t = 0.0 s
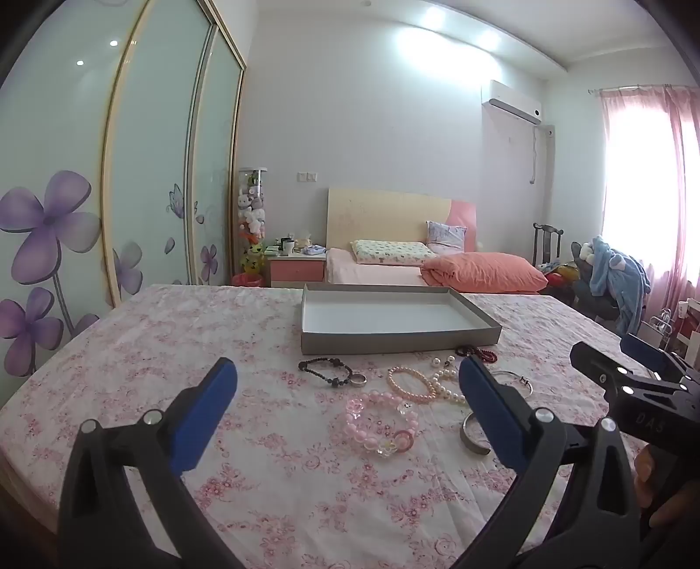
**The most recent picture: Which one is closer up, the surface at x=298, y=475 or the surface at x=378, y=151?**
the surface at x=298, y=475

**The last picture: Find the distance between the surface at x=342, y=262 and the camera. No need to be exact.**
7 feet

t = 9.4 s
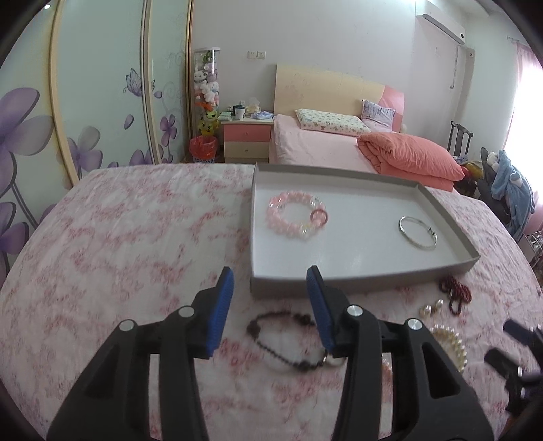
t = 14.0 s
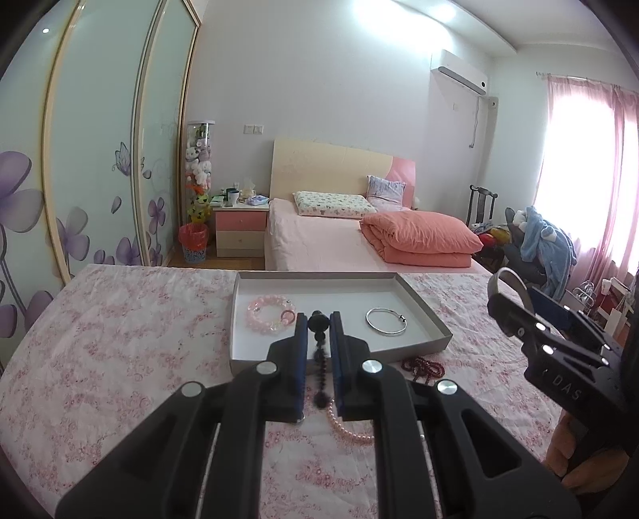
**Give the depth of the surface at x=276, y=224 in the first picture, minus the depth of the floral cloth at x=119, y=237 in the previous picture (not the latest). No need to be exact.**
7 feet

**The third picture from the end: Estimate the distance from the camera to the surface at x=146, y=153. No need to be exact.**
3 feet

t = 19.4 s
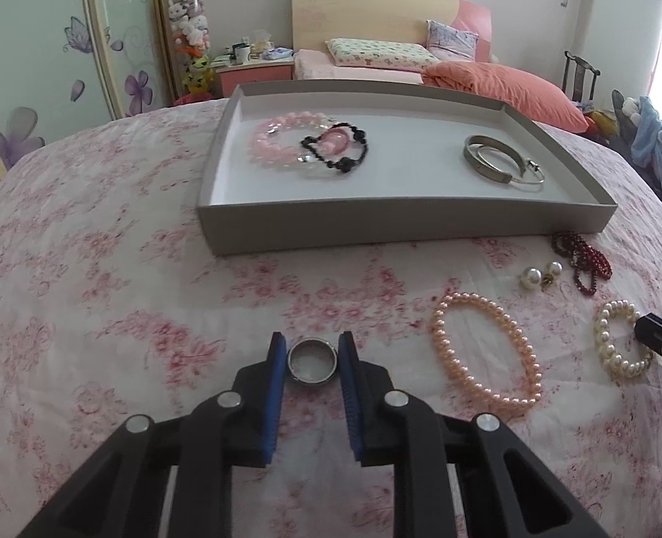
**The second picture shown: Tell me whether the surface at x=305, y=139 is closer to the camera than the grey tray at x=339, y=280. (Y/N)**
N

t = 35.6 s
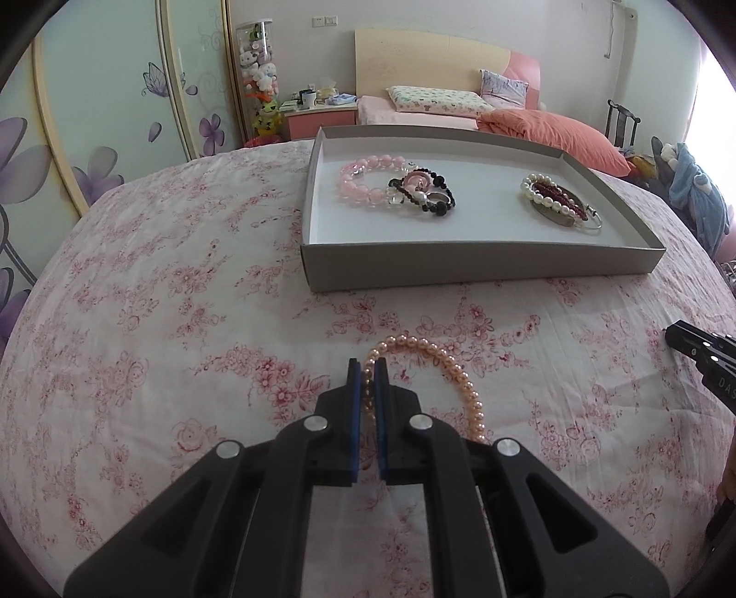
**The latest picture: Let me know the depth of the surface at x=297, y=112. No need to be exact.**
5 feet

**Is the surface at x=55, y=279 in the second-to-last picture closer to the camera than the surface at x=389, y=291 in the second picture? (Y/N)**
Y

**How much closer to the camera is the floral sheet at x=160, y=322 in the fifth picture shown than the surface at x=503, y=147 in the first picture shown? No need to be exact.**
7 feet

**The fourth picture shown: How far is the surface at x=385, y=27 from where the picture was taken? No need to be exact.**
5 feet

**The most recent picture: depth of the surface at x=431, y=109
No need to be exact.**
5 feet

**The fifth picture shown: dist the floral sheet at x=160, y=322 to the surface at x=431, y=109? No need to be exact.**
6 feet

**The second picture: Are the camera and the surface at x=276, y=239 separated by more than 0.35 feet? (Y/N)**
Y

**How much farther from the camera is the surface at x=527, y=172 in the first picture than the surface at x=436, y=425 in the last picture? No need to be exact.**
8 feet

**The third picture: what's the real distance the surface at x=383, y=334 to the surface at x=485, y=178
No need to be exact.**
11 feet

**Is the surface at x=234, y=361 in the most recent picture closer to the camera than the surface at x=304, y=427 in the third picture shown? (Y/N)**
Y

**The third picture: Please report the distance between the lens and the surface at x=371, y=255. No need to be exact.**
5 feet

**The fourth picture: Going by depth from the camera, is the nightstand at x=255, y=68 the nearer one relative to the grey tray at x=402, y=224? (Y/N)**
N

